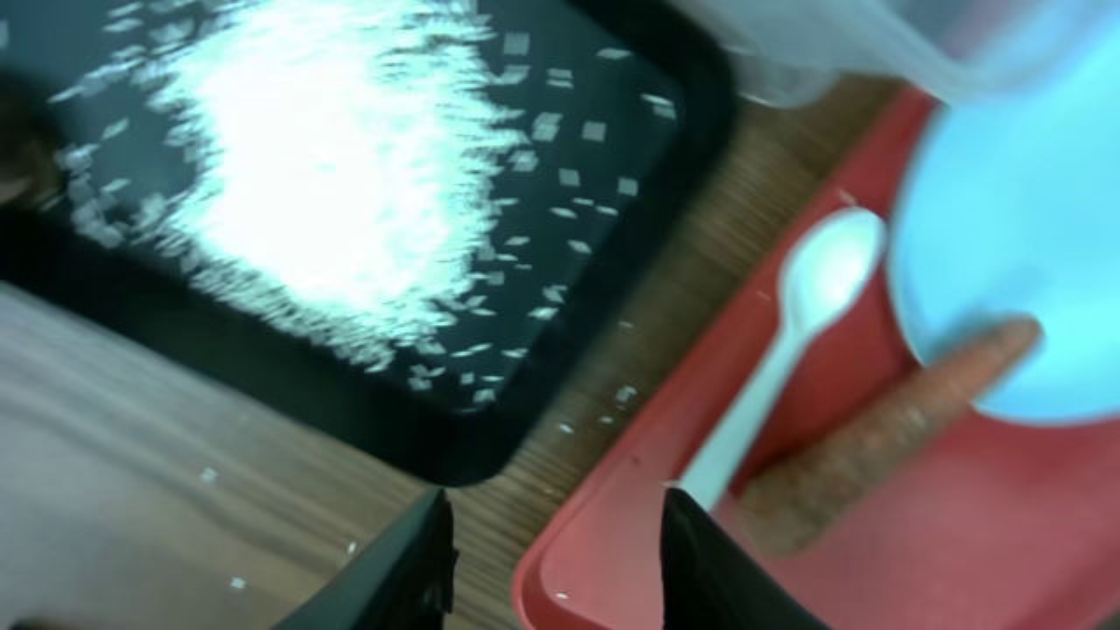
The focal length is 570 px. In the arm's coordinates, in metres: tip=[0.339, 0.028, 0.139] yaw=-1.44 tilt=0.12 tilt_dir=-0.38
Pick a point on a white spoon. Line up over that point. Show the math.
White spoon: pixel (830, 265)
Where the gripper would land: (538, 275)
Error right in the picture: about 0.119 m
Error up in the picture: about 0.007 m
Picture right, in the arm's axes = (cos(yaw), sin(yaw)) = (cos(-1.44), sin(-1.44)) = (0.130, -0.991)
Picture up, in the arm's axes = (-sin(yaw), cos(yaw)) = (0.991, 0.130)
Move = error right * picture right + error up * picture up = 0.119 * (0.130, -0.991) + 0.007 * (0.991, 0.130) = (0.022, -0.117) m
Target = tip + move = (0.339, 0.028) + (0.022, -0.117) = (0.361, -0.089) m
Distance to move = sqrt(0.022^2 + (-0.117)^2) = 0.119 m
Lined up already (within 0.02 m)? 0.119 >= 0.02, so no
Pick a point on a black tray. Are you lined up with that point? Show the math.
Black tray: pixel (448, 438)
Where the gripper would land: (538, 275)
Error right in the picture: about -0.038 m
Error up in the picture: about -0.069 m
Picture right, in the arm's axes = (cos(yaw), sin(yaw)) = (cos(-1.44), sin(-1.44)) = (0.130, -0.991)
Picture up, in the arm's axes = (-sin(yaw), cos(yaw)) = (0.991, 0.130)
Move = error right * picture right + error up * picture up = -0.038 * (0.130, -0.991) + (-0.069) * (0.991, 0.130) = (-0.073, 0.029) m
Target = tip + move = (0.339, 0.028) + (-0.073, 0.029) = (0.266, 0.057) m
Distance to move = sqrt((-0.073)^2 + 0.029^2) = 0.079 m
Lined up (within 0.02 m)? 0.079 >= 0.02, so no
